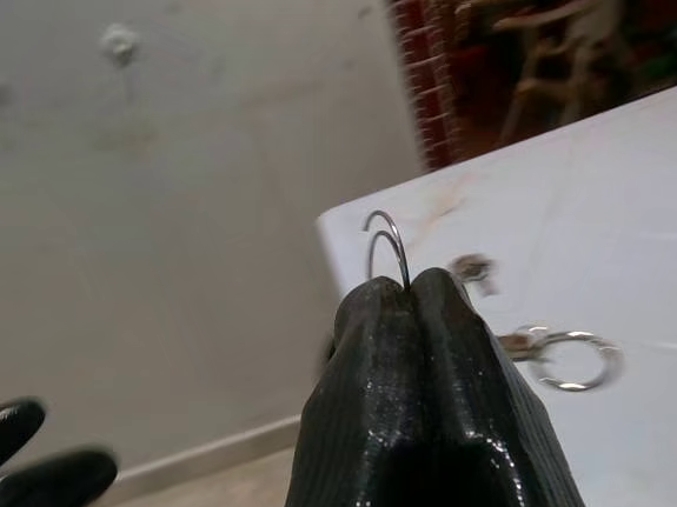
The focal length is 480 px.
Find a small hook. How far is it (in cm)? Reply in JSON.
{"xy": [119, 44], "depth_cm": 82.7}
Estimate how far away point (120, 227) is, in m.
0.93
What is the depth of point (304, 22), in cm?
83.4
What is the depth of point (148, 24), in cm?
82.0
